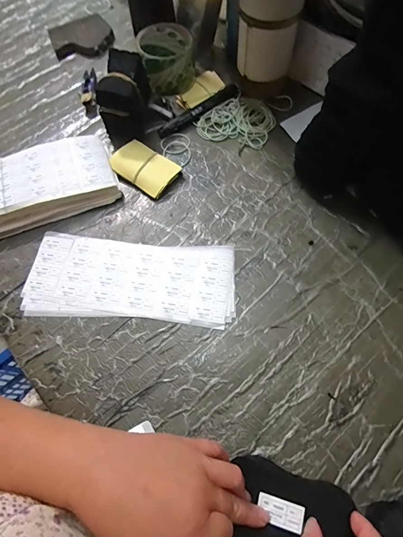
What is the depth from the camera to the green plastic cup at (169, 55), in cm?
52.6
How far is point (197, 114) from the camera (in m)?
0.52
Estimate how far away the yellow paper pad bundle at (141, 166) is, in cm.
48.9
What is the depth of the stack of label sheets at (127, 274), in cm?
42.7
